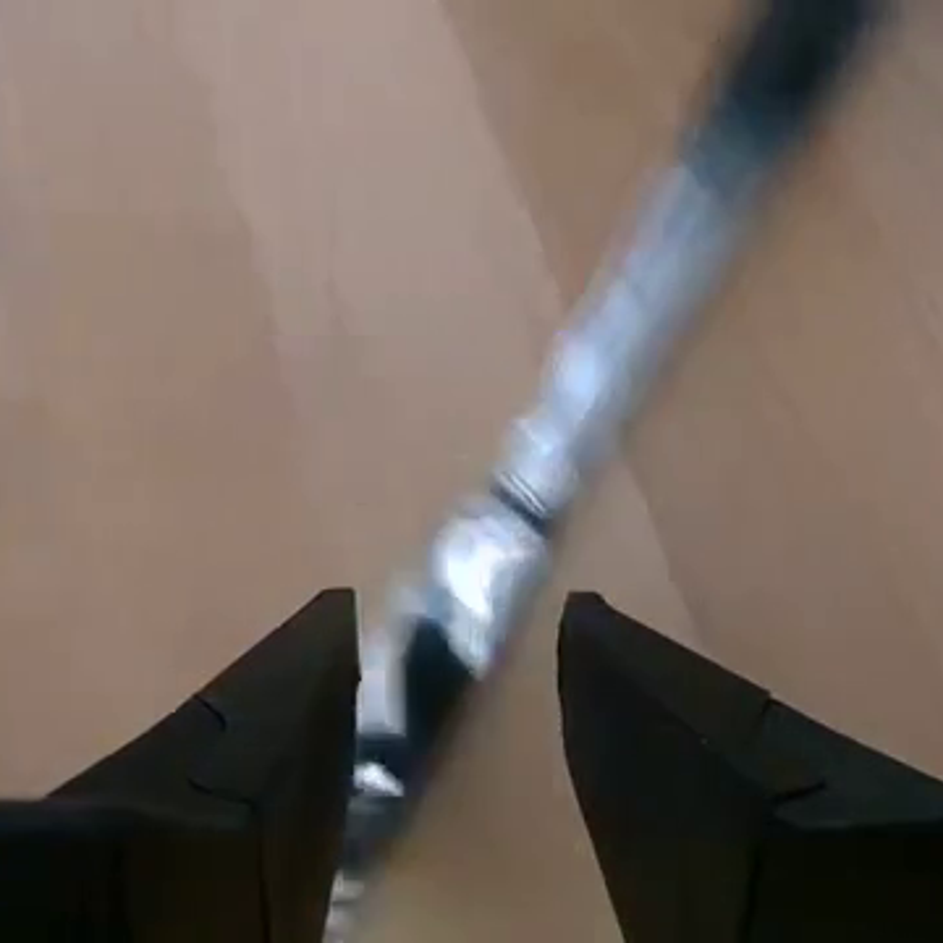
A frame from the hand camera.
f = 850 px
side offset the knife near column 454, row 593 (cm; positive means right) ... -0.1
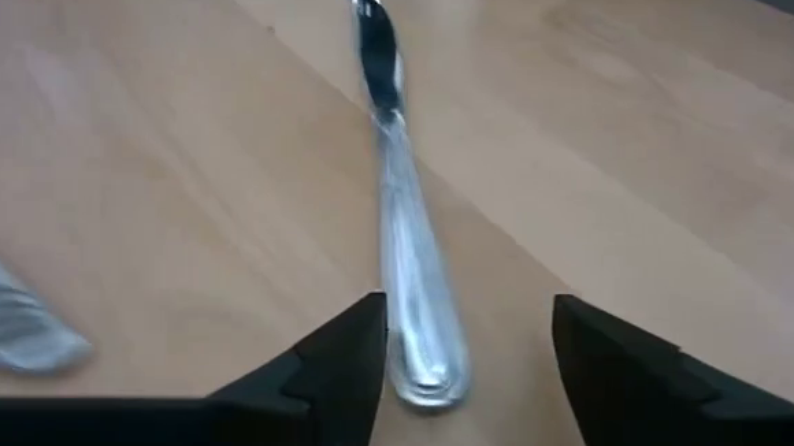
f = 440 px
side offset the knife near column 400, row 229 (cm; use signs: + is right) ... -2.0
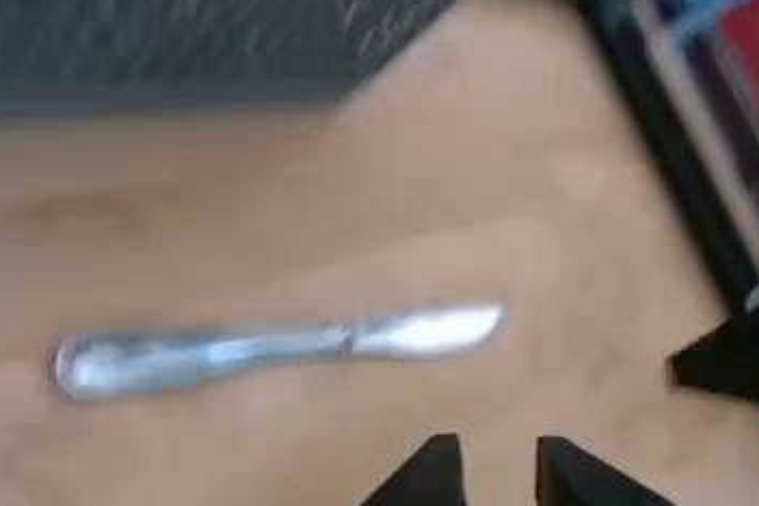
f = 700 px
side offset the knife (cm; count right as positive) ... -7.4
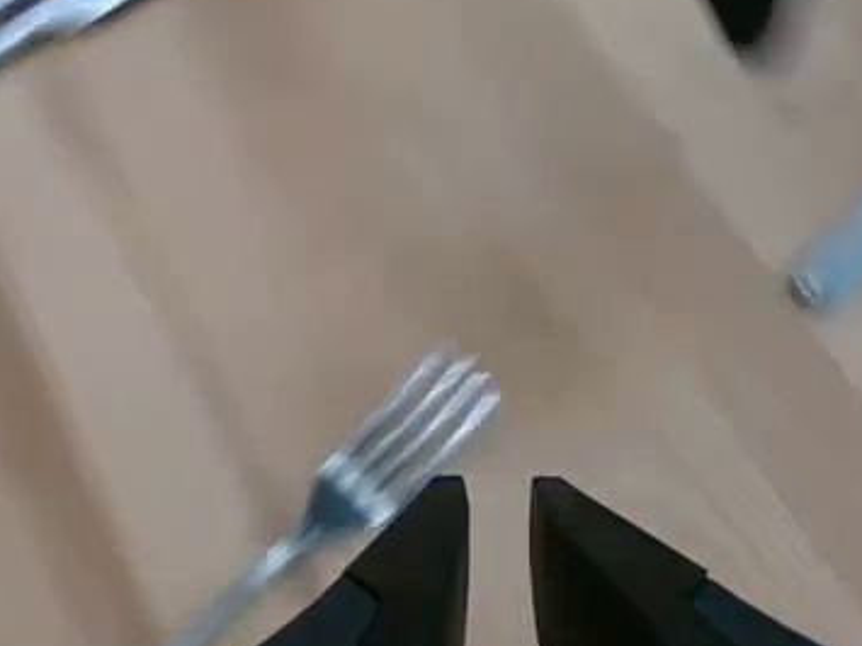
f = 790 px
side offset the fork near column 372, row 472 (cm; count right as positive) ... -2.7
